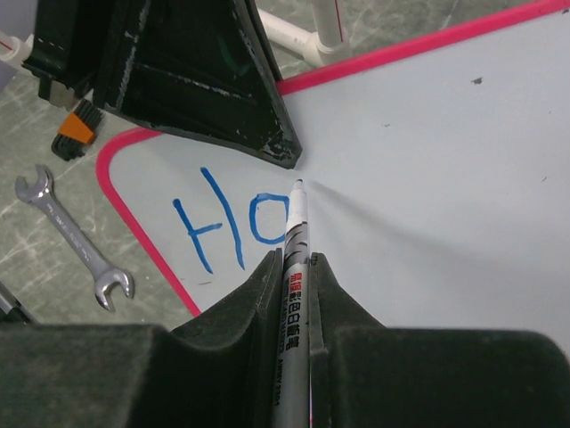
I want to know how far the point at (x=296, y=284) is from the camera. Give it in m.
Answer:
0.127 metres
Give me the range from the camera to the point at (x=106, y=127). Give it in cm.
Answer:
48.9 centimetres
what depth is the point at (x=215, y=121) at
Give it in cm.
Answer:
16.6 centimetres
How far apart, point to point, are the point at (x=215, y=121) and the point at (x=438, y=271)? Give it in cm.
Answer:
15.6 centimetres
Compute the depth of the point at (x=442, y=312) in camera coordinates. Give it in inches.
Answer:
9.8 inches
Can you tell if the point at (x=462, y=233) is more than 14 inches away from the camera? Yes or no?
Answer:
no
